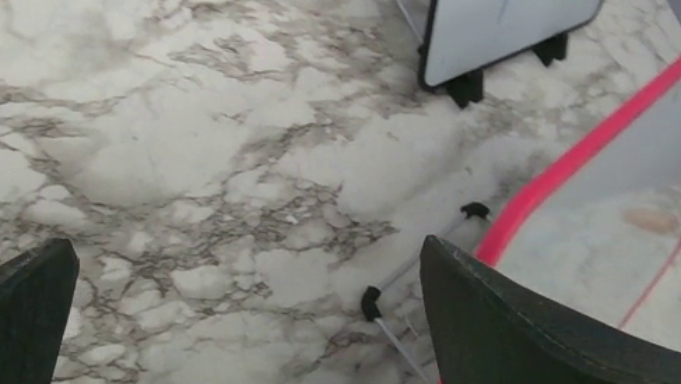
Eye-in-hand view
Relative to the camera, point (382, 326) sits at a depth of 44 cm.
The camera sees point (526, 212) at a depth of 17 cm.
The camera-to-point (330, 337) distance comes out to 42 cm.
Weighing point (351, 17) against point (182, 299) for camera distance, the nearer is point (182, 299).
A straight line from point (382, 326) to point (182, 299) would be 15 cm long.
